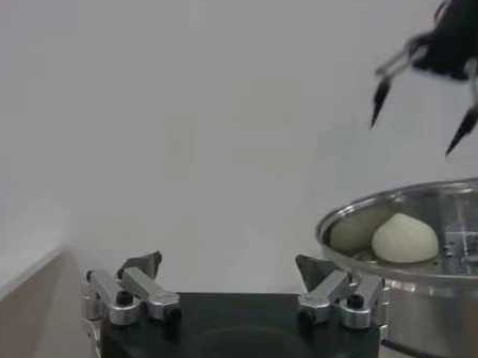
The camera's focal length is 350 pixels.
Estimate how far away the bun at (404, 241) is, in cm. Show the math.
Actual size ≈ 6.3 cm
Edges: (404, 214), (404, 262)
Size in pixels = 262 − 214 = 48 px
Depth = focal length × actual size ÷ size in pixels = 350 × 6.3 ÷ 48 = 45.9 cm
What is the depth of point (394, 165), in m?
0.701
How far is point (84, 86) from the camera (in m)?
0.688
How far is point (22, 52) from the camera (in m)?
0.682
